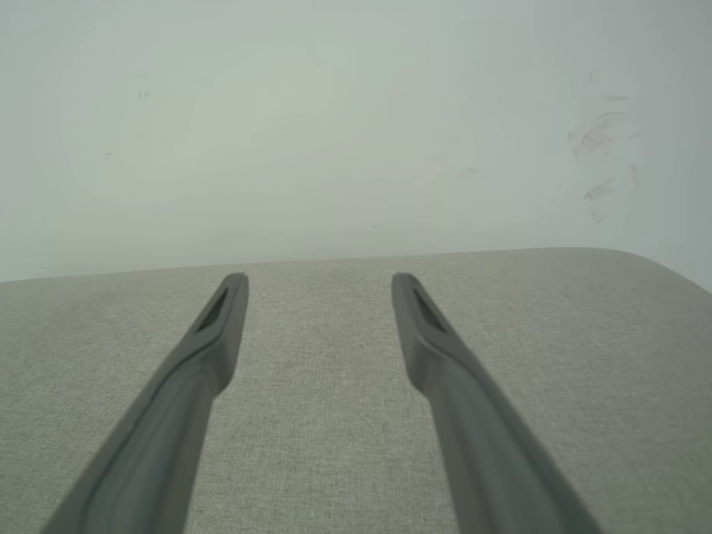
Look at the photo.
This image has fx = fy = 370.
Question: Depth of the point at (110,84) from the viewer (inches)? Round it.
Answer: Approx. 23 inches.

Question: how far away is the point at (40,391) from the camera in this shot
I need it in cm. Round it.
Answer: Approx. 28 centimetres.

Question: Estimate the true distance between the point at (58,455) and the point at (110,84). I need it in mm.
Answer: Approx. 608 millimetres.

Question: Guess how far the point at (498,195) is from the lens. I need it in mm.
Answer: Approx. 648 millimetres.

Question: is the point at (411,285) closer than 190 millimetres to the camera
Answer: Yes.

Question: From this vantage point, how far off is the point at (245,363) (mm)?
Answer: Approx. 304 millimetres.

